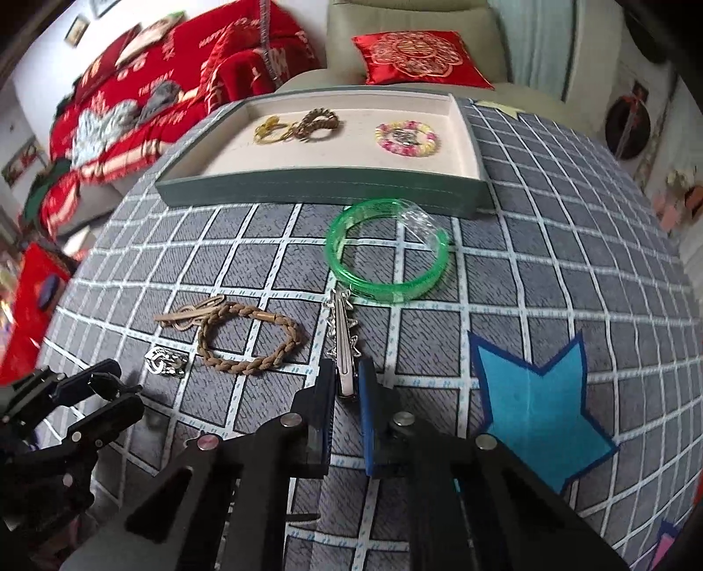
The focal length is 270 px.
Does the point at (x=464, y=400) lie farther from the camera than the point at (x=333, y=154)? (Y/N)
N
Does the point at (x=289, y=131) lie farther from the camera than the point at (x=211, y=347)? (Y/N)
Y
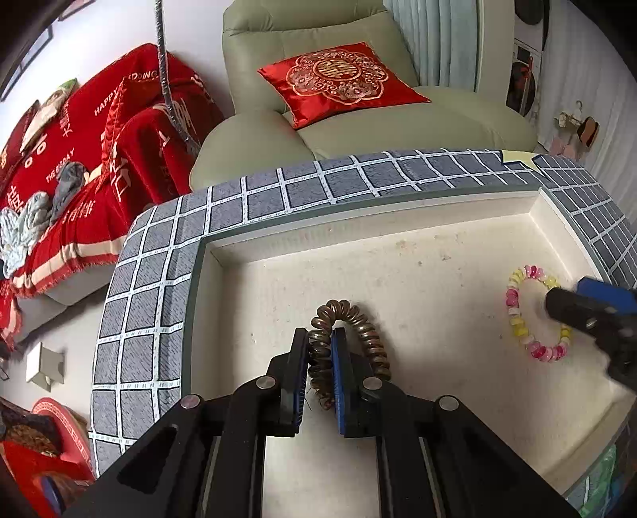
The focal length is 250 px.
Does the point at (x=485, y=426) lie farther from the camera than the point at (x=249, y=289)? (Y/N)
N
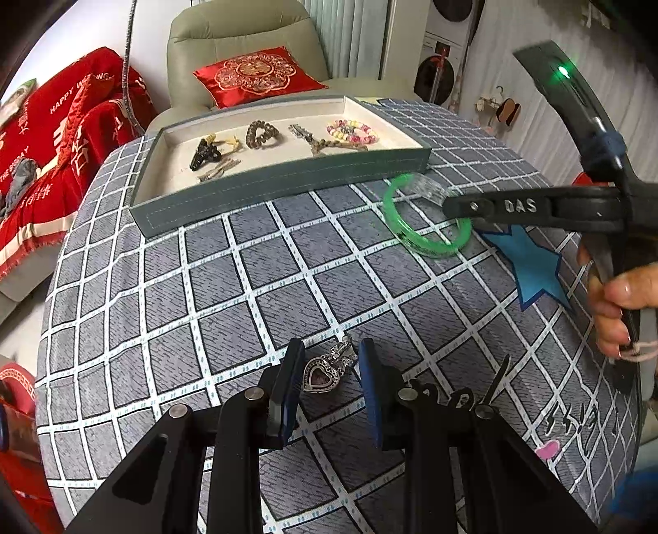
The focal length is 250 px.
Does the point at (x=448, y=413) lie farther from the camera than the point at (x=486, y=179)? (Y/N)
N
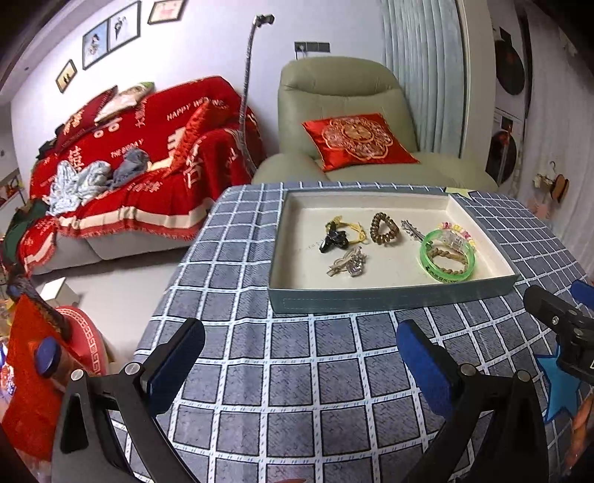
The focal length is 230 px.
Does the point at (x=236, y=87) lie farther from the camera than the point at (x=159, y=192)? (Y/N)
Y
